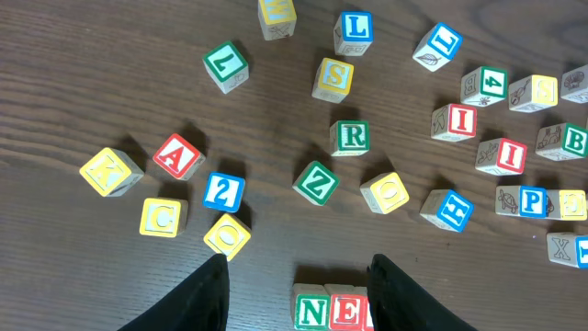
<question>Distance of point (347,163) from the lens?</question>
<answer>11.9 inches</answer>
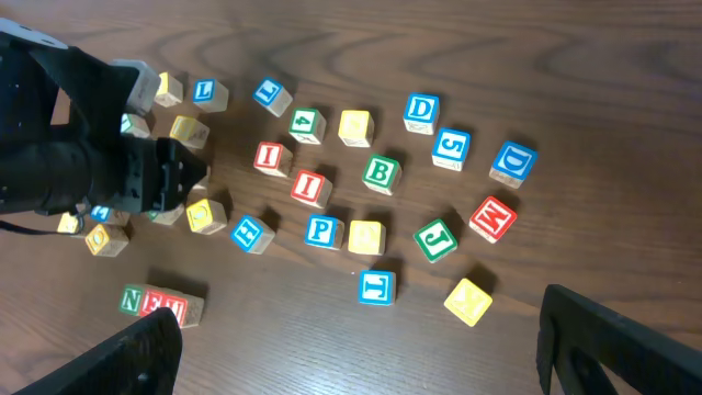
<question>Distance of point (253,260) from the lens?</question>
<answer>16.0 inches</answer>
